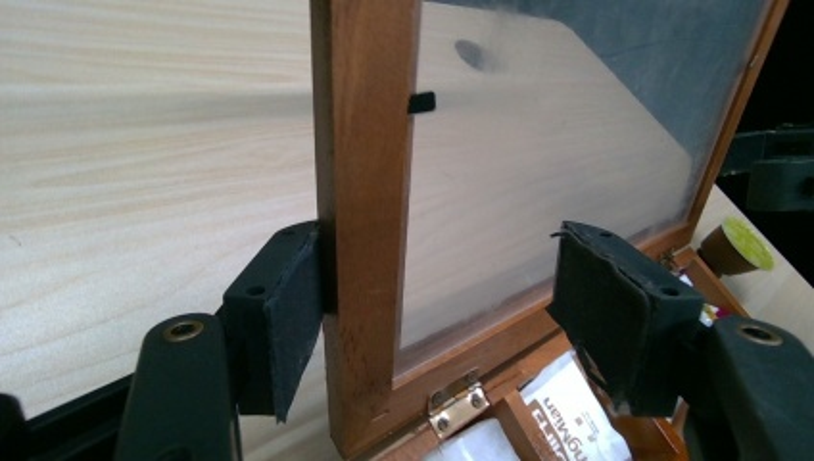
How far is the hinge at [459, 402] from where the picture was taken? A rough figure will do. 14 cm
